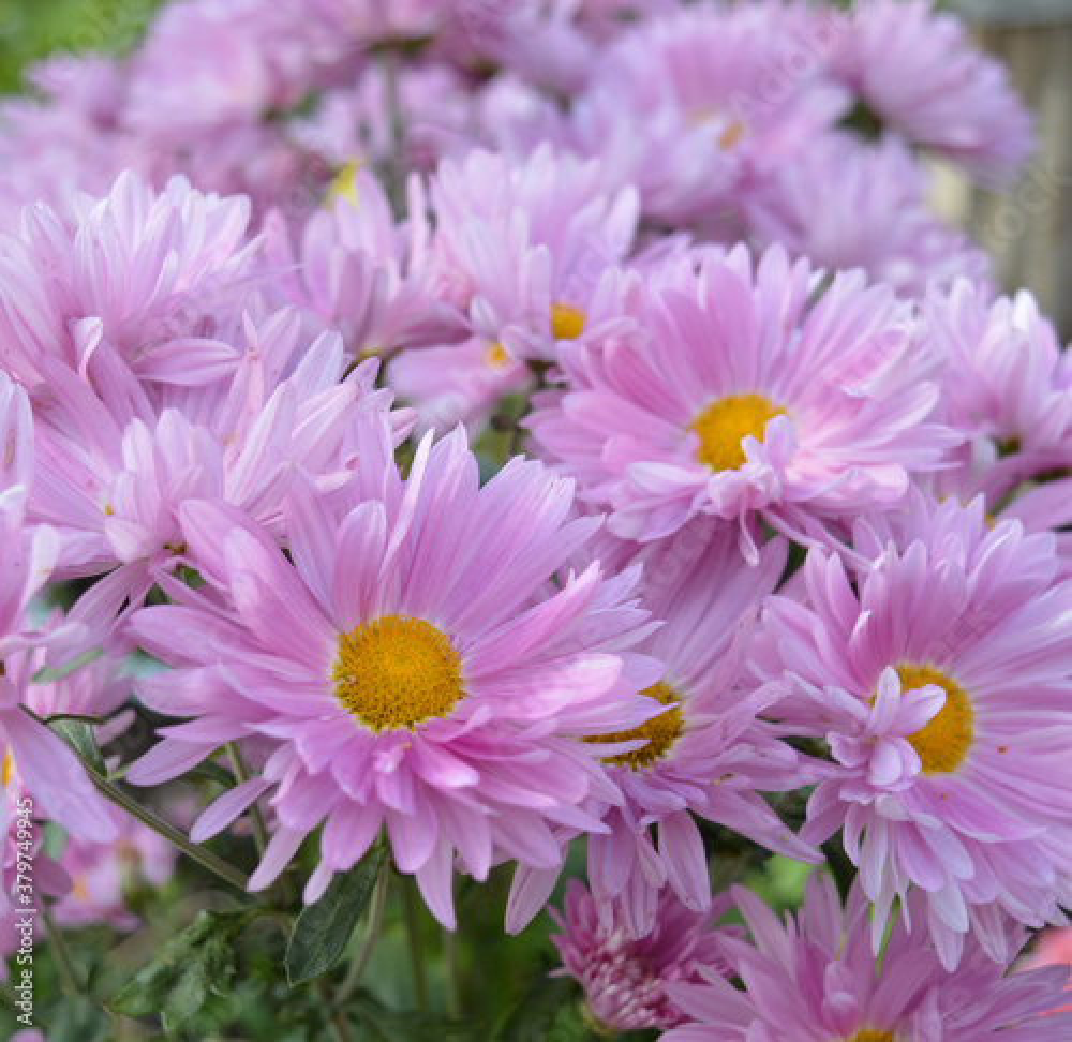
[request] How wide must the gripper open to fit around the chrysanthemum bloom at (404, 667) in cm?
[reply] 6.2 cm
[request] The yellow pollen disc at (397, 674) — how wide is it in reality in cm?
[reply] 1.6 cm
[request] How wide does the out-of-focus flower at (747, 402) measure in cm?
[reply] 6.0 cm
[request] I need to know which is nearer the camera, the chrysanthemum bloom at (404, 667) or the out-of-focus flower at (747, 402).
[reply] The chrysanthemum bloom
